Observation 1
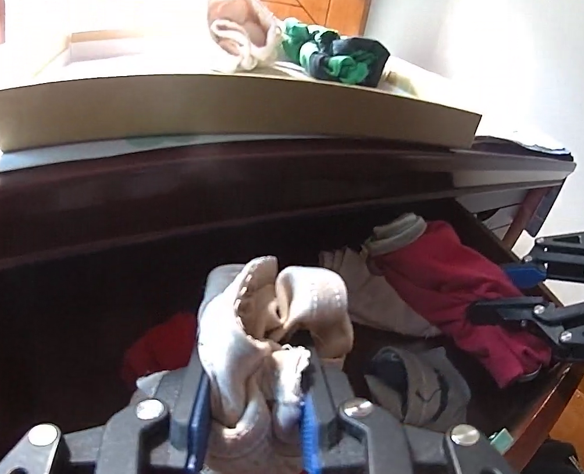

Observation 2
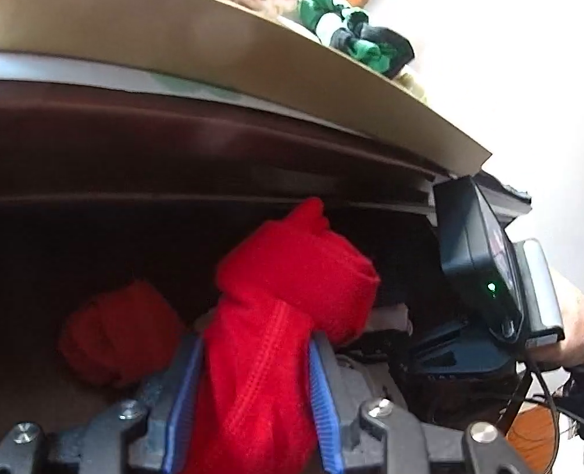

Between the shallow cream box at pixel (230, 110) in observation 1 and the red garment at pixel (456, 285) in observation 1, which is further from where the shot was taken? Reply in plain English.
The red garment is farther.
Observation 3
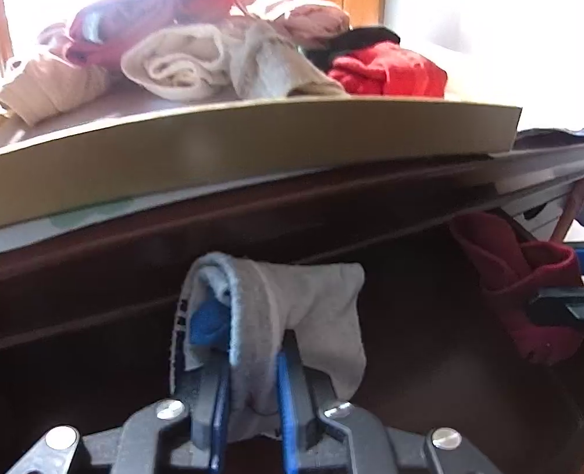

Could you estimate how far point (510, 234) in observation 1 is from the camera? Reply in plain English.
Around 586 mm.
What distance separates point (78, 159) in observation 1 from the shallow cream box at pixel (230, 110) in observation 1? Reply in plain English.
72 mm
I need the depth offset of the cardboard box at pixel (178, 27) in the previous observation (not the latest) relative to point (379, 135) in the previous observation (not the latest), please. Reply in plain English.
Approximately -86 mm.
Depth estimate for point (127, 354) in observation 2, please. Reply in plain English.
I'd estimate 163 mm.
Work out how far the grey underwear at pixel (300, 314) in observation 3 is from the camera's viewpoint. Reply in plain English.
About 124 mm.
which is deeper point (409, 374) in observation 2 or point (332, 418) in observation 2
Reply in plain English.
Looks like point (409, 374) in observation 2.
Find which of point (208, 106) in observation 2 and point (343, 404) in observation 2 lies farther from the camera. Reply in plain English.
That would be point (208, 106) in observation 2.
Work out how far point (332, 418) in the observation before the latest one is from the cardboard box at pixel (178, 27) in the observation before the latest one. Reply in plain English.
120 mm
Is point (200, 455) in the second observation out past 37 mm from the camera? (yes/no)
Yes.
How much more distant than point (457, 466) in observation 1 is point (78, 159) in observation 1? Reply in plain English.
Roughly 69 mm.
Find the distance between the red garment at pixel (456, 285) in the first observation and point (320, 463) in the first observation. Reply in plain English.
Looks like 220 mm.
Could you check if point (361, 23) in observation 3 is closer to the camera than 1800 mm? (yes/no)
Yes.
